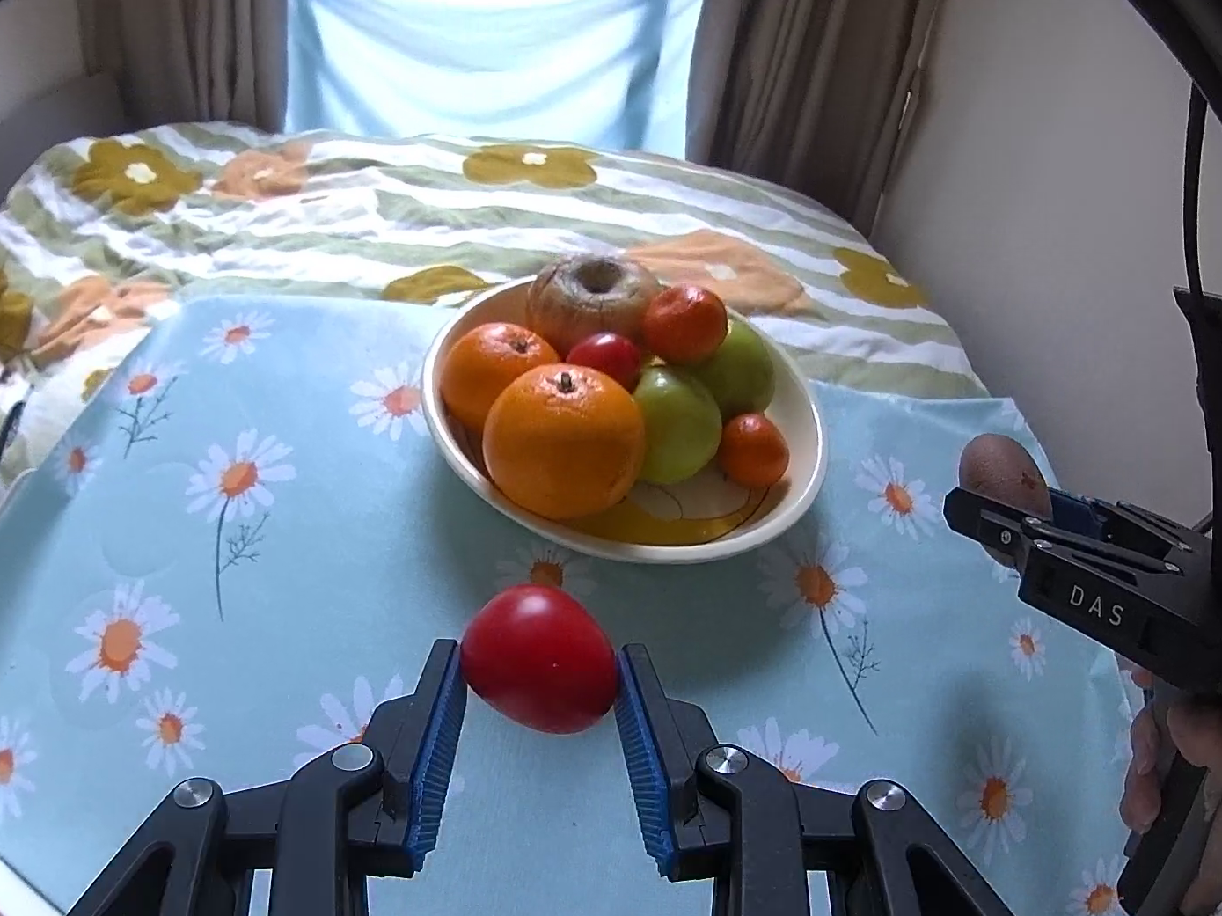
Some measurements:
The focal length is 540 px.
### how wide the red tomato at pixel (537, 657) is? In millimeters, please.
34

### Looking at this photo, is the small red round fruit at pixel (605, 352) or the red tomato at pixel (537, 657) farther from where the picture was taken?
small red round fruit

